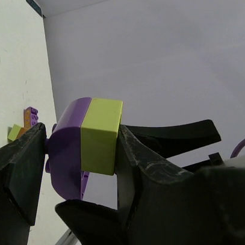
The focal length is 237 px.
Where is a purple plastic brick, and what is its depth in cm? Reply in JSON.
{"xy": [64, 144], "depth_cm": 12.5}
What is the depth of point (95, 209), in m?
0.133
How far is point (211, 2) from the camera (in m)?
0.722
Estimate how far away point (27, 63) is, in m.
0.625
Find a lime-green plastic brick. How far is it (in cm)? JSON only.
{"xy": [102, 135], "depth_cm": 11.9}
